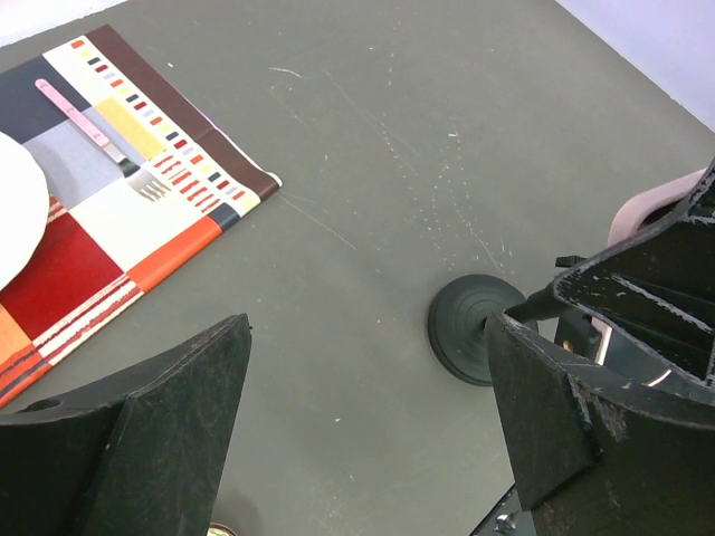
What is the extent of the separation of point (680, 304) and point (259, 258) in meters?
0.35

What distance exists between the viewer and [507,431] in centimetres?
12.6

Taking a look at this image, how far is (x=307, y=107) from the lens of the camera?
1.701 feet

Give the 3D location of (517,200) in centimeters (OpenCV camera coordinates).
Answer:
(18.1, -8.0, 51.1)

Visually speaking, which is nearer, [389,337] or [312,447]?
[312,447]

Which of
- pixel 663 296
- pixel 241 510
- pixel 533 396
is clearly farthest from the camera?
pixel 241 510

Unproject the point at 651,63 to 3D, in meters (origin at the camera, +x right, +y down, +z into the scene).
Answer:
(0.441, -0.314, 0.659)

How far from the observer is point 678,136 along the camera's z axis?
59.2cm

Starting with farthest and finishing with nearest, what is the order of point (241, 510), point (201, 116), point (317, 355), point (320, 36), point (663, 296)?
point (320, 36) > point (201, 116) > point (317, 355) > point (241, 510) > point (663, 296)

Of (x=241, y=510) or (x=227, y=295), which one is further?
(x=227, y=295)

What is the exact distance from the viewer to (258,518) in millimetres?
353

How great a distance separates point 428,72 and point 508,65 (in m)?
0.12

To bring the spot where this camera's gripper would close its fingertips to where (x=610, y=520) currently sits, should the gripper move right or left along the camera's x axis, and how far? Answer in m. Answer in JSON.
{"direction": "right", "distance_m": 0.042}

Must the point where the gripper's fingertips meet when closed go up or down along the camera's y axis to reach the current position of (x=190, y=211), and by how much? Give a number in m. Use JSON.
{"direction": "up", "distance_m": 0.077}

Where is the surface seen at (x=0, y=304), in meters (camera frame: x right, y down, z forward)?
(-0.320, 0.031, 0.381)

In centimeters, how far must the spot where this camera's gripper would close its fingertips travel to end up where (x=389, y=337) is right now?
28.2

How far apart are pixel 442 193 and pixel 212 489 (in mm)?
431

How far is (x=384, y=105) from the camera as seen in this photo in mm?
536

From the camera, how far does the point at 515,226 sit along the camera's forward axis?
0.50m

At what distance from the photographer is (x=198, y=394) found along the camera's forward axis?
10.5 centimetres

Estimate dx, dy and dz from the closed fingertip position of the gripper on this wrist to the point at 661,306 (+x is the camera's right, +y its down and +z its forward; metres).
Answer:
(0.118, -0.004, 0.022)

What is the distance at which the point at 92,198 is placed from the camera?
433 mm

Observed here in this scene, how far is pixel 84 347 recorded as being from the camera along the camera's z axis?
38.2 cm

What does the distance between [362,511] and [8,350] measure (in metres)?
0.33

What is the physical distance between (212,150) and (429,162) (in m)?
0.24

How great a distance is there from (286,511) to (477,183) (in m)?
0.39

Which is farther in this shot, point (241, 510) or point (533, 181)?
point (533, 181)
